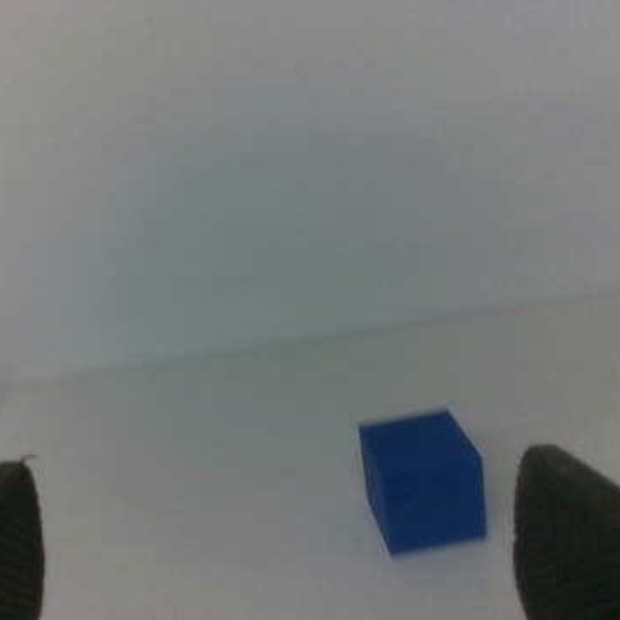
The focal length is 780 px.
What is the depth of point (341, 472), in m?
0.477
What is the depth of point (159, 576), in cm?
41.7
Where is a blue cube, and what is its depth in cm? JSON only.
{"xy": [422, 462], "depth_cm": 38.0}
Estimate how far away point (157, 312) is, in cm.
64.0
